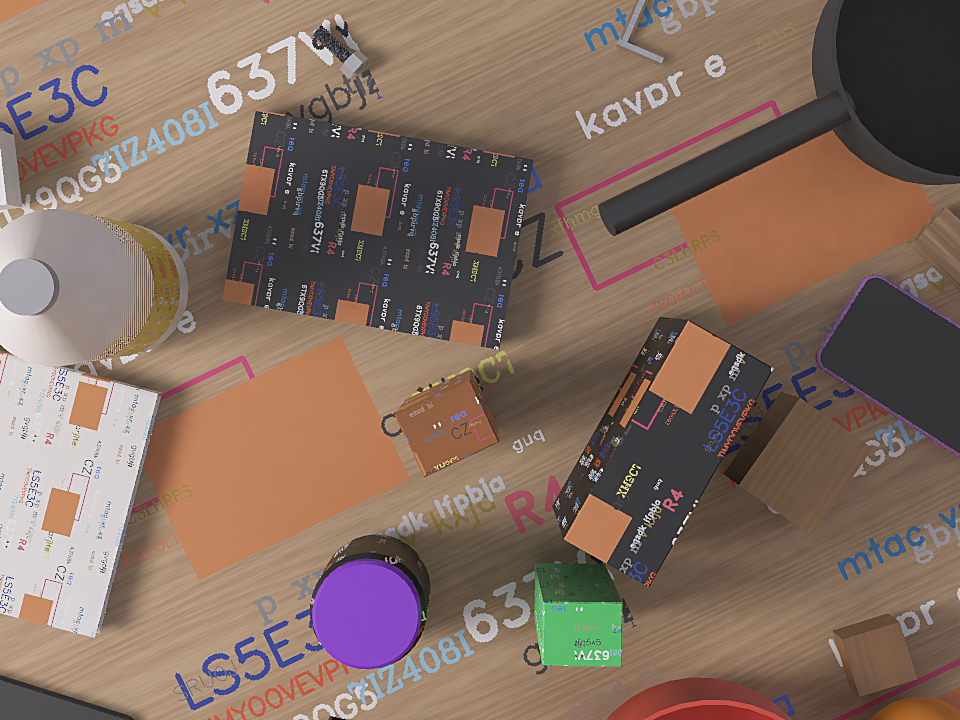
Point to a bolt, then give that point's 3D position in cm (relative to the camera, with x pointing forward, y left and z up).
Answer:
(341,52), at (143.5, 9.1, 20.2)

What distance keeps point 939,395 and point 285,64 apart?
19.12 inches

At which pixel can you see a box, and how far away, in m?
(658, 447), 1.252 m

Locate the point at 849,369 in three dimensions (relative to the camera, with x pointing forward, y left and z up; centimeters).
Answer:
(144.5, -24.5, -0.6)

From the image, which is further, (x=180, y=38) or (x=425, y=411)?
(x=180, y=38)

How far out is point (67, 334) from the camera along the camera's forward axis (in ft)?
3.907

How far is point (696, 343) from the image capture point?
1.250 meters

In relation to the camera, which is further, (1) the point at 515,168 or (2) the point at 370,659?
(1) the point at 515,168

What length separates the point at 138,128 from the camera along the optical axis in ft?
4.752

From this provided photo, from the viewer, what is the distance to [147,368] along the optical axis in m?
1.453

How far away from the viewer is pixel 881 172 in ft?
4.752

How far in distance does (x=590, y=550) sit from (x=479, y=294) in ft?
0.790

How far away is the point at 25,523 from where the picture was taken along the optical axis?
1.436m

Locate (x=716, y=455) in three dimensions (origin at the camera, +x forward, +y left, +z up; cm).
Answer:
(125.2, -13.6, -5.5)

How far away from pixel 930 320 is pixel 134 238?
20.73 inches

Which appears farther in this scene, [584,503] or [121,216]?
[121,216]

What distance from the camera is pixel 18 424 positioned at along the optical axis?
1.434 m

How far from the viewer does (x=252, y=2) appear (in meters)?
1.446

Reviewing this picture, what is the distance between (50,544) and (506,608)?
0.304m
